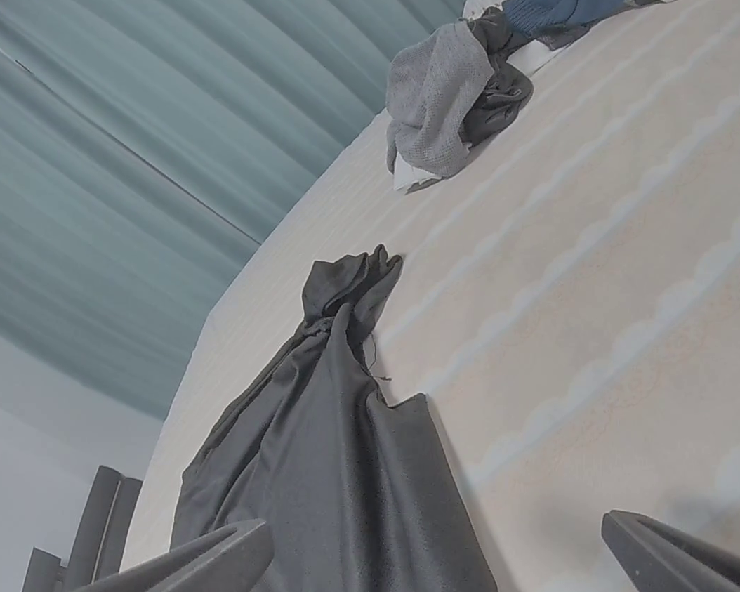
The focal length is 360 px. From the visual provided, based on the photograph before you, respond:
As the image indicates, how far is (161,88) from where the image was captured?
1.343 m

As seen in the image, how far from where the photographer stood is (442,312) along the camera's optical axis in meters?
0.269

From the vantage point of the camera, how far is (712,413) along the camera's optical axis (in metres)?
0.095

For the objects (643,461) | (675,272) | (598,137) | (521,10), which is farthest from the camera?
(521,10)

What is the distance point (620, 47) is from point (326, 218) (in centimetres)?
59.4

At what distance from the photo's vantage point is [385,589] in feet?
0.499

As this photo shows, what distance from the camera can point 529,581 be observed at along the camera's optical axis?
112 millimetres

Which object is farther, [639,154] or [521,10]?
[521,10]

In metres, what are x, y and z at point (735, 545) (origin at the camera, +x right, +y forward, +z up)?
(0.117, 0.063, -0.079)

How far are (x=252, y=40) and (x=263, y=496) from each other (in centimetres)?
159.1

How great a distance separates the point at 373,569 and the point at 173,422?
3.141 ft

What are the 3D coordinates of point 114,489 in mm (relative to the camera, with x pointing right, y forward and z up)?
(-1637, 1849, -1125)

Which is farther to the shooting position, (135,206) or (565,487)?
(135,206)

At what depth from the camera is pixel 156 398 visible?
223.6 centimetres

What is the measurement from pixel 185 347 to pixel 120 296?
0.465 metres

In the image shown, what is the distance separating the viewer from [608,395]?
0.135 metres

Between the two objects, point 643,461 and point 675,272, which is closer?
point 643,461

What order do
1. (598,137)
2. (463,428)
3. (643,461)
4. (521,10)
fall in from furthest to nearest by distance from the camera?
(521,10) > (598,137) > (463,428) > (643,461)

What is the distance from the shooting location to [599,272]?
6.95 inches

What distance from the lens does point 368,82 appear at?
140.9 cm

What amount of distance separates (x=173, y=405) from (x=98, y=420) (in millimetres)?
1567

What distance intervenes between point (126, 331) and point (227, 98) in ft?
4.540

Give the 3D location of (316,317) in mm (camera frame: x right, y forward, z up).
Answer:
(-59, 405, -24)
